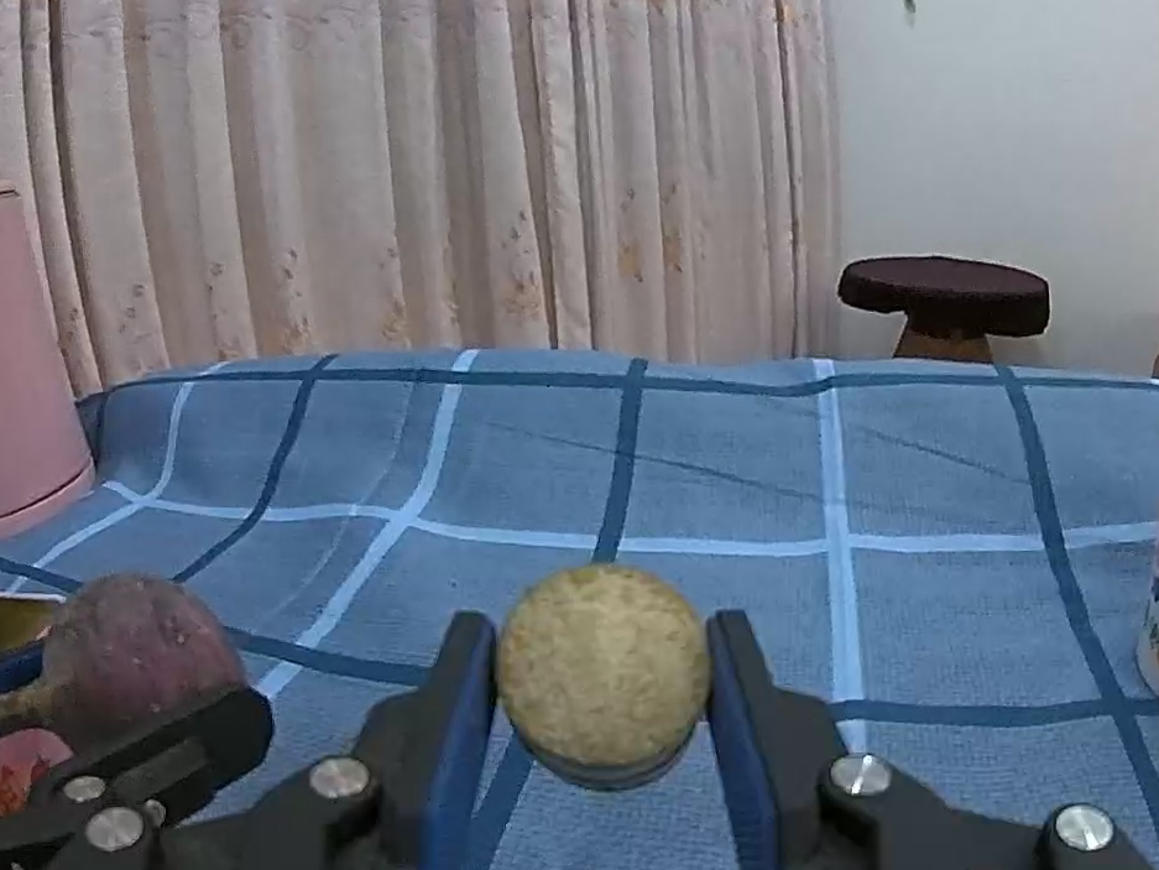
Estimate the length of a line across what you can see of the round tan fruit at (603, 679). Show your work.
Real size: about 3.5 cm
Edges: (603, 563), (603, 790)
Apparent size = 790 - 563 = 227 px
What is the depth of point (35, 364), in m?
0.403
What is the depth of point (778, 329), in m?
2.306
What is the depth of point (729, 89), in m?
1.957
